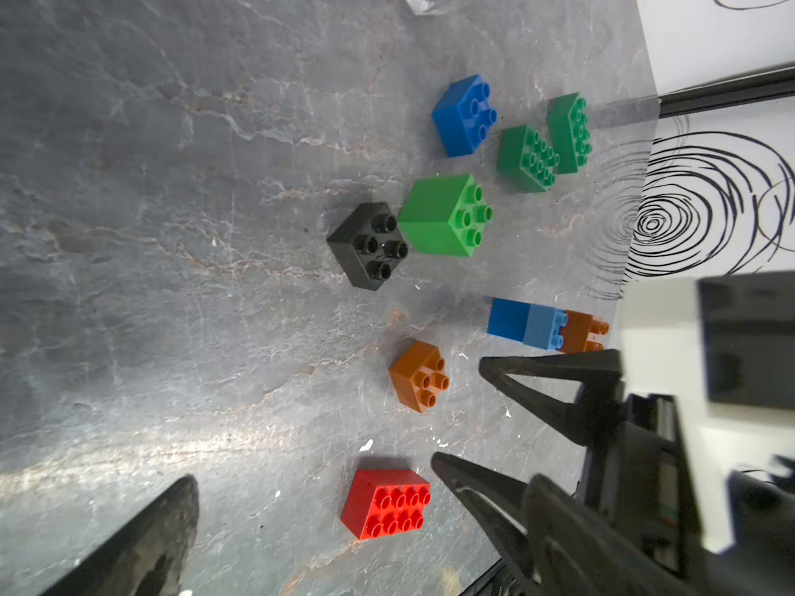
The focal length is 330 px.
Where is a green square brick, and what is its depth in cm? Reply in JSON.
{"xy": [446, 214], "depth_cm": 18.0}
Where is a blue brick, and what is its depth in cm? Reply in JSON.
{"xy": [466, 116], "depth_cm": 20.3}
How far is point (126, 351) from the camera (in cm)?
12.2
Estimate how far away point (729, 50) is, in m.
0.535
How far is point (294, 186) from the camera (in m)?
0.156
